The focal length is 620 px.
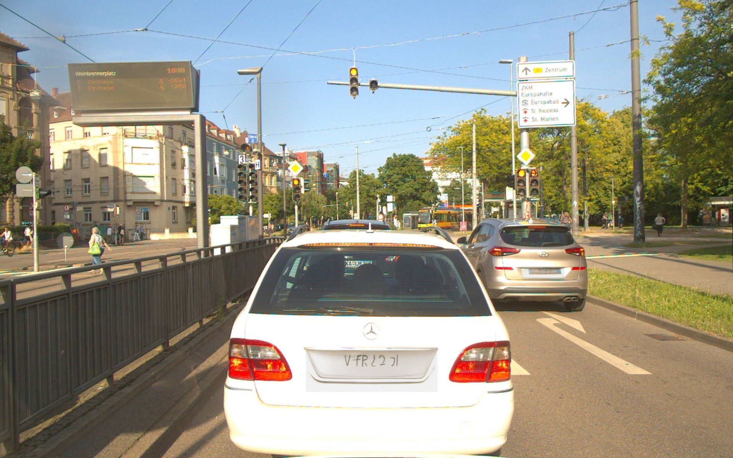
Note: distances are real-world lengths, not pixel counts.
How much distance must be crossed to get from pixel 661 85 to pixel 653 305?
17186 mm

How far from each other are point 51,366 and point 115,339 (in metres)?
1.03

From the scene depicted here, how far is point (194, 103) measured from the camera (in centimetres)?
851

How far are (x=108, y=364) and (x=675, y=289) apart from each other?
35.3 ft

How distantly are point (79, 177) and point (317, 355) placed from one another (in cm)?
8128

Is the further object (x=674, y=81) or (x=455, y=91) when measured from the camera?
(x=674, y=81)

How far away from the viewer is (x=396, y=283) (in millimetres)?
3542

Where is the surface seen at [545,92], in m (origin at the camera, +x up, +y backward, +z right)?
(3.88, -18.97, 5.33)

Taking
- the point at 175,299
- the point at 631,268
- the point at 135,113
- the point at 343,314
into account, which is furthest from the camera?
the point at 631,268

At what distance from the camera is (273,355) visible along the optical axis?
334 cm

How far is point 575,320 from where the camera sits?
1005 centimetres

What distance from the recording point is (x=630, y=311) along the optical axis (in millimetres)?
10730

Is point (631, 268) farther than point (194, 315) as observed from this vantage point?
Yes

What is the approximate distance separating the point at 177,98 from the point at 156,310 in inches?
134

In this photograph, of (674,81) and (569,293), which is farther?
(674,81)

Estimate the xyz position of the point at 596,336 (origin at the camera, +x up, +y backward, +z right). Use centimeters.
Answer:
(-149, -870, 317)

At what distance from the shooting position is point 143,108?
8.31m

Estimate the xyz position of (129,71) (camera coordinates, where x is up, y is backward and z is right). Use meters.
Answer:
(1.98, -8.31, -3.28)

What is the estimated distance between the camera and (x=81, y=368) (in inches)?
172

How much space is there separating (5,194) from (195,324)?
41541mm

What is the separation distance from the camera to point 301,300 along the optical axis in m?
3.47

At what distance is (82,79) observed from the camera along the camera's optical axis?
8.31 m

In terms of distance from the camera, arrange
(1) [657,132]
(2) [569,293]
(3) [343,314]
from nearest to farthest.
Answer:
1. (3) [343,314]
2. (2) [569,293]
3. (1) [657,132]
